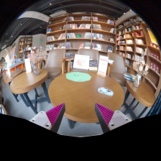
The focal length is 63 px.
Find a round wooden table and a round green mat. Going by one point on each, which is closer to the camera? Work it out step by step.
Round wooden table: at (72, 97), depth ≈ 36.3 cm
Round green mat: at (78, 76), depth ≈ 62.4 cm
Comparison: 36.3 < 62.4
Closer: round wooden table
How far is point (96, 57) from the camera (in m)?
1.20
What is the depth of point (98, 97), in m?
0.37
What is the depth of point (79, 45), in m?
2.10
